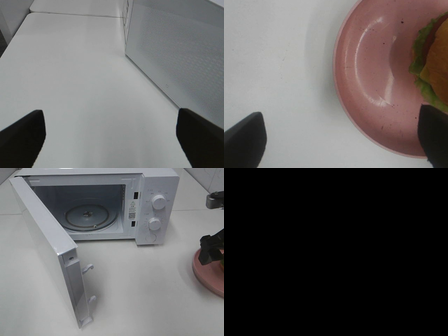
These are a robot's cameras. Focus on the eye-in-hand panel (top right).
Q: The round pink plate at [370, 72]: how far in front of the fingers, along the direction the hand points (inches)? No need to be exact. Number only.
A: 4
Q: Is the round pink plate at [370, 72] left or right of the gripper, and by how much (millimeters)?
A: 39 right
